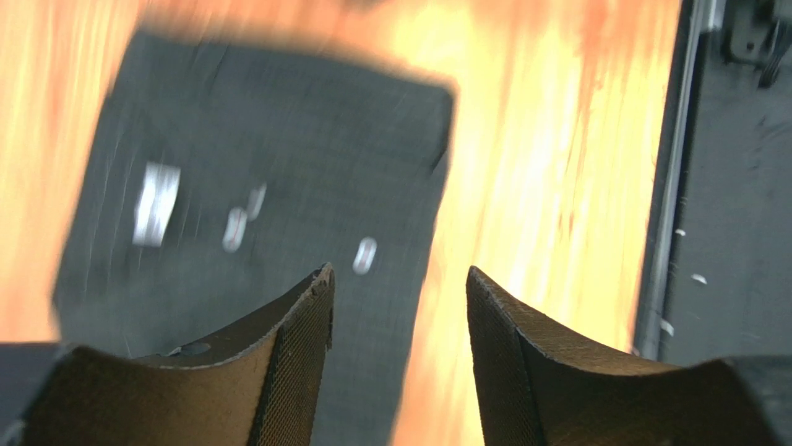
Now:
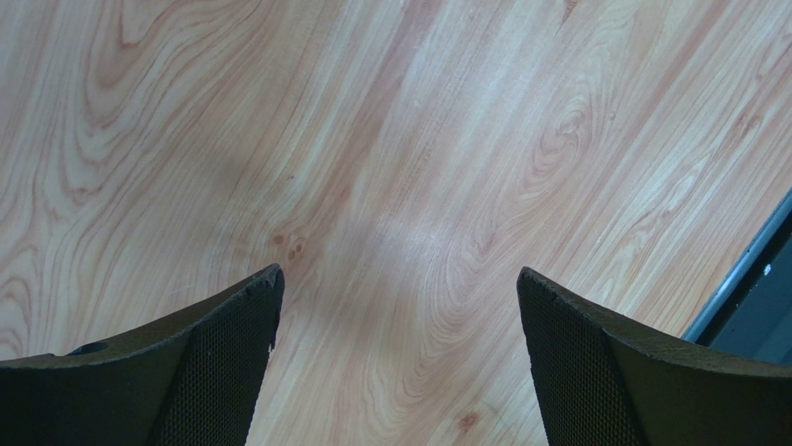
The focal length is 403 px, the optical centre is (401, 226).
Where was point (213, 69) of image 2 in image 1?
[159, 310]
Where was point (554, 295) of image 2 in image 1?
on the gripper
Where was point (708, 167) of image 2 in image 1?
[553, 260]
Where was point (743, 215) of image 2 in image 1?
[609, 286]
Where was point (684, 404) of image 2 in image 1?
on the gripper
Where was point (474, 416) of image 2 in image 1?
out of view
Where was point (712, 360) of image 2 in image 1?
on the gripper
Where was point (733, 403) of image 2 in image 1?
on the gripper
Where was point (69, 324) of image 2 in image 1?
out of view
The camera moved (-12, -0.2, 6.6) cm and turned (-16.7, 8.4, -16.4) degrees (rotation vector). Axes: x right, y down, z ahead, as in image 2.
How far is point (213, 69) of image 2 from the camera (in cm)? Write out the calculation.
In image 1: (159, 310)
Lens distortion: small
Corrected for the turn = (159, 310) rotated by (16.7, -8.4, 16.4) degrees = (70, 106)
Disparity in x = 70 - 213 = -143 px
Pixels from centre = 70 - 401 = -331 px
Depth = (focal length * move right - pixels from centre * move ahead) / disparity = (403 * (-12) - (-331) * 6.6) / (-143) = (-4836 - (-2184.6)) / (-143) = -2651.4 / (-143) = 18.5 cm
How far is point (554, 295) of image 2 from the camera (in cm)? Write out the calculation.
In image 1: it moves with the camera, so can't triangulate
Depth by eye ~ 11.3 cm
